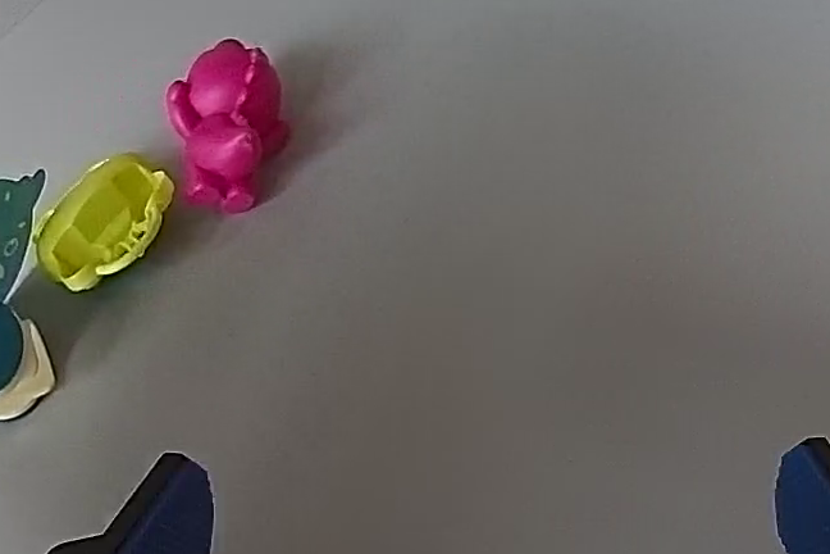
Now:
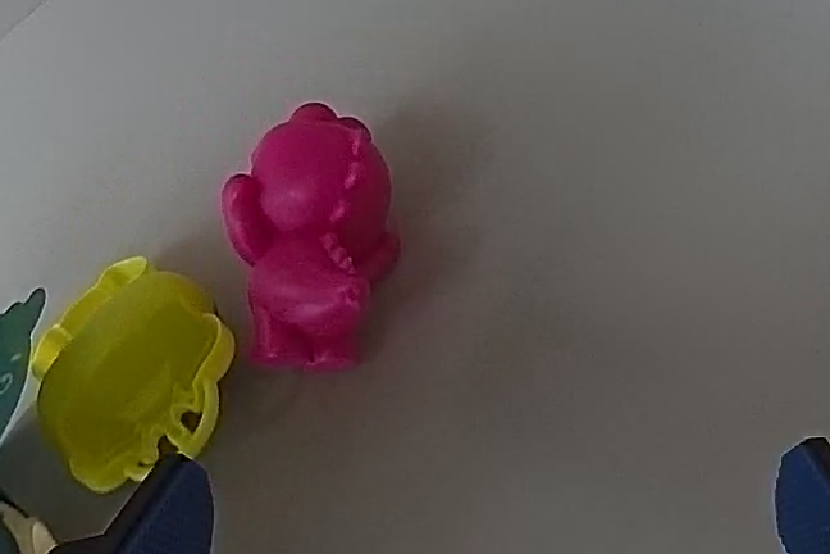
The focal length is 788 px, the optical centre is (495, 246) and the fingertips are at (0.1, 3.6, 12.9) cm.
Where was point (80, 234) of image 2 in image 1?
[65, 158]
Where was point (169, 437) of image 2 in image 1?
[128, 249]
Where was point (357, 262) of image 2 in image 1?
[257, 133]
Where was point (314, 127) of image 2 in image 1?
[229, 53]
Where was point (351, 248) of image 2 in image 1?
[253, 123]
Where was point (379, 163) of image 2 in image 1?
[273, 74]
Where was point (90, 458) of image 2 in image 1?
[72, 270]
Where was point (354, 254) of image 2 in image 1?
[255, 128]
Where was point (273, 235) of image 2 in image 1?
[199, 118]
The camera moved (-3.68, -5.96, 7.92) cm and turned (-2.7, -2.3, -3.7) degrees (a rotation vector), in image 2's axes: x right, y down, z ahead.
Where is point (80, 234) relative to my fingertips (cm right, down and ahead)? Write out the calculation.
In image 1: (65, 158)
Lens distortion: too large to triangulate
Depth by eye ≈ 23.5 cm
Right of the camera ≈ -13.8 cm
Down from the camera ≈ -0.4 cm
Offset = (right, down, depth) - fingertips = (-13.8, -0.4, 23.5) - (0.1, 3.6, 12.9) = (-13.9, -4.0, 10.6) cm
Between the fingers? no
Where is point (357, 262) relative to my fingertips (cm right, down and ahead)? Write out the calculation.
In image 1: (257, 133)
Lens distortion: small
Without the rotation = (257, 133) rotated by (2.7, 2.3, 3.7) degrees = (298, 82)
Disparity in y = 82 - 262 = -180 px
Pixels from centre = 82 - 246 = -164 px
Depth = (focal length × move down - pixels from centre × move ahead) / disparity = (788 × (-5.96) - (-164) × 7.92) / (-180) = (-4696.48 - (-1298.88)) / (-180) = -3397.6 / (-180) = 18.9 cm
Right of the camera = (x - centre x) × depth / focal length = (357 - 495) × 18.9 / 788 = -3.3 cm
Down from the camera = (y - centre y) × depth / focal length = (262 - 246) × 18.9 / 788 = 0.4 cm
Offset = (right, down, depth) - fingertips = (-3.3, 0.4, 18.9) - (0.1, 3.6, 12.9) = (-3.4, -3.2, 6.0) cm
Between the fingers? no
